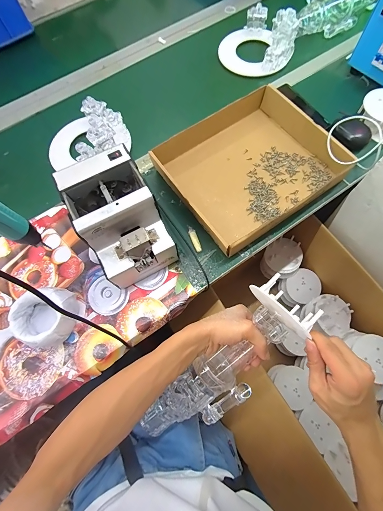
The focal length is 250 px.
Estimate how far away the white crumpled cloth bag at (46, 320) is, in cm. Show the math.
Opposite edges: (8, 315), (84, 315)
True span ≈ 13.1 cm
Span in pixels = 84 − 8 = 76 px
Depth = focal length × true span / span in pixels = 250 × 13.1 / 76 = 43.1 cm
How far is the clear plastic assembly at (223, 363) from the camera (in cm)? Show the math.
Opposite edges: (143, 431), (278, 319)
True span ≈ 27.6 cm
Span in pixels = √((278 − 143)² + (431 − 319)²) = 175 px
Depth = focal length × true span / span in pixels = 250 × 27.6 / 175 = 39.4 cm
